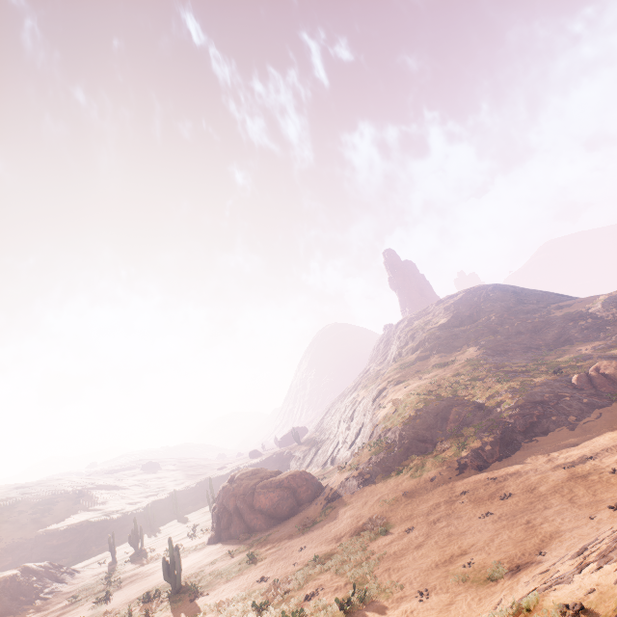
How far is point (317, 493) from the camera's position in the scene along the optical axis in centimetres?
2834

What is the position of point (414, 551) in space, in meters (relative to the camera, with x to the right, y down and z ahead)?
(4.73, 10.91, 13.83)

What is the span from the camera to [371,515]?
765 inches

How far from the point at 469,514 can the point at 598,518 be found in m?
5.66

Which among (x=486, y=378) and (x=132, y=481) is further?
(x=132, y=481)

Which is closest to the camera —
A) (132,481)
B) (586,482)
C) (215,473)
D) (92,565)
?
(586,482)

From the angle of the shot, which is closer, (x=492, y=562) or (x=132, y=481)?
(x=492, y=562)

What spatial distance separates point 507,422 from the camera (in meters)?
24.6

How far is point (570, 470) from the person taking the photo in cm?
1653

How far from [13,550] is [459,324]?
83.2 metres

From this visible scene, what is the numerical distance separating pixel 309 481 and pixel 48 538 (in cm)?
5294

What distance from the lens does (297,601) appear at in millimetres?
13086

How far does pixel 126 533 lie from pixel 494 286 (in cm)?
8306

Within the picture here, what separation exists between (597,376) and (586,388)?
1344 mm

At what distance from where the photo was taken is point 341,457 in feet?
156

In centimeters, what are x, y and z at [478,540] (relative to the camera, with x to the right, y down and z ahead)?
(713, 972, 1293)

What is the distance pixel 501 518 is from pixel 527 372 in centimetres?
2398

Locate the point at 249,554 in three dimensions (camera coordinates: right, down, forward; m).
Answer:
(-3.89, 16.17, 20.25)

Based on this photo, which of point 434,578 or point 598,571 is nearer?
point 598,571

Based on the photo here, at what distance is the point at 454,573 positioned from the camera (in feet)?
37.0

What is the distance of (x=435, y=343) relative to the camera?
54.8 meters

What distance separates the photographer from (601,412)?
75.3 ft

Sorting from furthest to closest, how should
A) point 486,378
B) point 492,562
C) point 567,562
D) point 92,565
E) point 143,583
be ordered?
1. point 92,565
2. point 486,378
3. point 143,583
4. point 492,562
5. point 567,562
